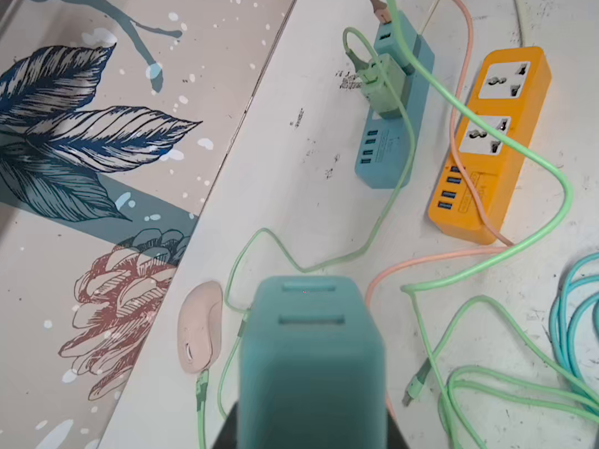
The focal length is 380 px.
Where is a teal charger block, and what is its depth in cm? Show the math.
Position in the image: (312, 416)
Opposite edges: (237, 410), (385, 410)
Size in the image = 385 - 237 = 148 px
Actual size ≈ 2.6 cm
Distance from the camera = focal length × actual size / size in the image = 380 × 2.6 / 148 = 6.7 cm
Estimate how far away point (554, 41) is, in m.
0.335
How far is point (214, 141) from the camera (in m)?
0.664
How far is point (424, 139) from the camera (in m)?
0.386
